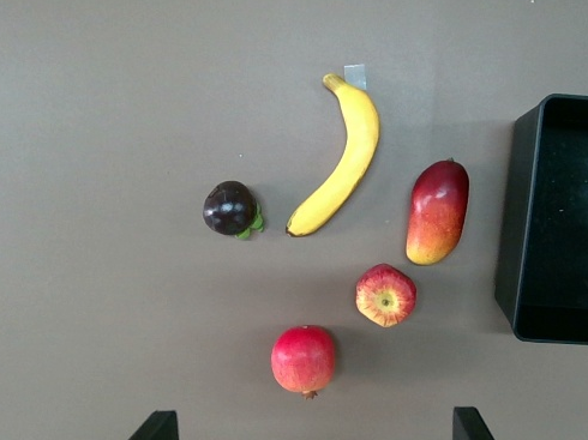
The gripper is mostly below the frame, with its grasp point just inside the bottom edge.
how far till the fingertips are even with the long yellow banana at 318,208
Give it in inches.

About 14.7 in.

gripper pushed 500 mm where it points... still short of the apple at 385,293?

No.

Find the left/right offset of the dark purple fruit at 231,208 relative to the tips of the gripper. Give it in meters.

0.121 m to the left.

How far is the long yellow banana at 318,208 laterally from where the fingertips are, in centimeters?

2.4 cm to the left.

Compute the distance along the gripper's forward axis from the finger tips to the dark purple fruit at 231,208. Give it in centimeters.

About 36.2 cm.

